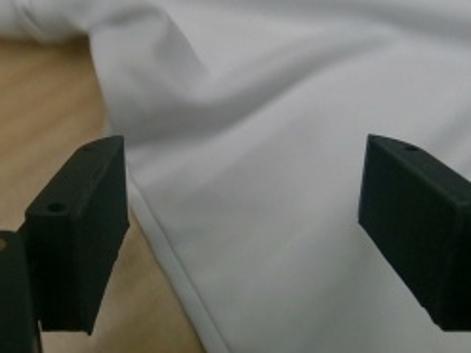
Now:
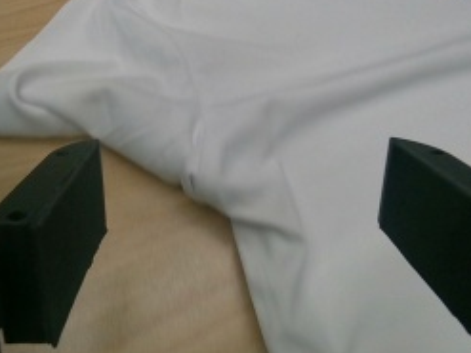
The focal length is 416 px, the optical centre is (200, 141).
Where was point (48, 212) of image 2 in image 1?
on the gripper
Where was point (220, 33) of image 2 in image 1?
out of view
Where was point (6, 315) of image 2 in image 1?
on the gripper
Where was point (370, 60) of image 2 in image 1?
out of view
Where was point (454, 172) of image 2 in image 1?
on the gripper
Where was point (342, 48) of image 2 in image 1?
out of view
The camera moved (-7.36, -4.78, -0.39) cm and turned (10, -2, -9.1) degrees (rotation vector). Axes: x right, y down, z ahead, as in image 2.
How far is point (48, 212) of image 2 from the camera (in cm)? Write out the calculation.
Same point in image 1: it moves with the camera, so can't triangulate
Depth by eye: about 7.0 cm
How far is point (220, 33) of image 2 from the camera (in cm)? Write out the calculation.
Same point in image 1: out of view, so can't triangulate
Depth by eye: about 20.9 cm
